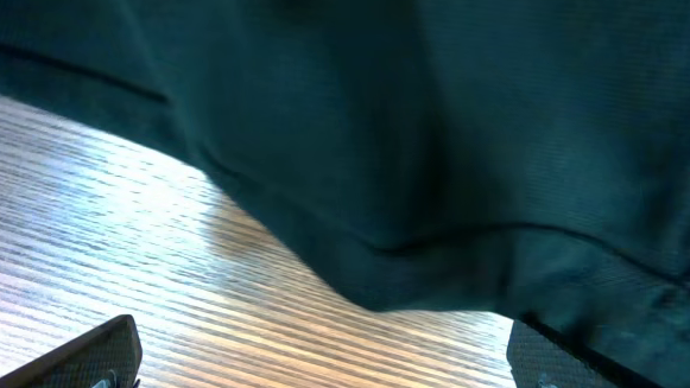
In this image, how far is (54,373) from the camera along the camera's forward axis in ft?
0.208

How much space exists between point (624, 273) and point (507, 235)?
29 mm

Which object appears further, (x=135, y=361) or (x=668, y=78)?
(x=135, y=361)

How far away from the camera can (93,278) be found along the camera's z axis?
4.83 inches

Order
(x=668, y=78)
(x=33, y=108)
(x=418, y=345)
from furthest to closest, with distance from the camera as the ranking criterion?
(x=418, y=345) → (x=33, y=108) → (x=668, y=78)

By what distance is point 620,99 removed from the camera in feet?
0.238

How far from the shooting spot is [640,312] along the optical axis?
0.096 metres

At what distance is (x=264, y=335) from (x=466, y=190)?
8.0 cm

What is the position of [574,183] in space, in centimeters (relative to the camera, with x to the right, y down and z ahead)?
(4.9, -0.2, 8.4)

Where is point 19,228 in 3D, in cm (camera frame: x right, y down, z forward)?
(-10.0, 1.1, 11.4)

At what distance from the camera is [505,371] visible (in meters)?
0.118

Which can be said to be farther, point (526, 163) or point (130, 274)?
point (130, 274)

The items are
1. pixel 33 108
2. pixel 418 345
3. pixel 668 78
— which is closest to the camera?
pixel 668 78

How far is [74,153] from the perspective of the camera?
0.313 ft

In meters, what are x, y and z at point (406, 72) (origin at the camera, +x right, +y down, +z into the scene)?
(0.012, -0.024, 0.076)

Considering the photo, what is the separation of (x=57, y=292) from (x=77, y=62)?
9.0 cm

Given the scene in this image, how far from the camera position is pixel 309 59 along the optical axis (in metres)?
0.073

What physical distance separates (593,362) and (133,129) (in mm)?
107

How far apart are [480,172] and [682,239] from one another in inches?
1.78

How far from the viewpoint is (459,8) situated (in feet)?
0.218

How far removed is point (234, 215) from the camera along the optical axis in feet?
0.323

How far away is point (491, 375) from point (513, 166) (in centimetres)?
7.2

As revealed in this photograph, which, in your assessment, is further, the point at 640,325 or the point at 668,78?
the point at 640,325
